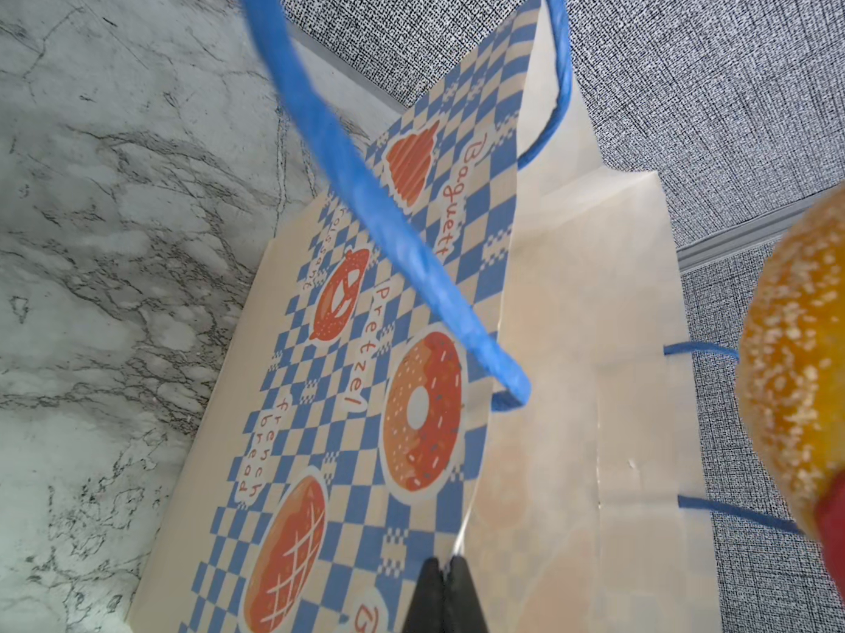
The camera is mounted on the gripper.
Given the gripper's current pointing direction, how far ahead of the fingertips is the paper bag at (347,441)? Around 3.6 centimeters to go.
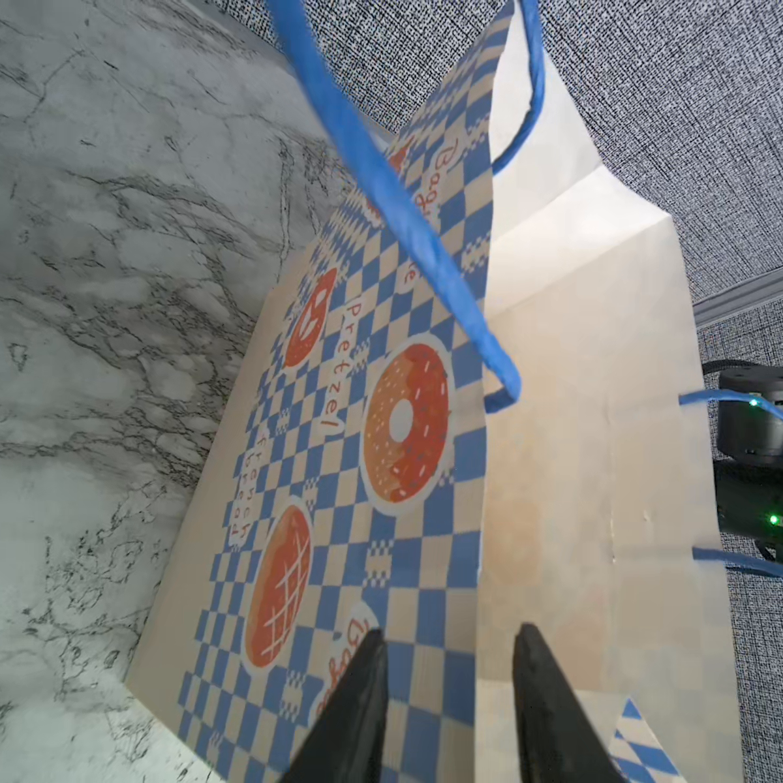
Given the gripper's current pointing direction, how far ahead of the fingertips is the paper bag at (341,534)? Around 4.2 centimeters to go.
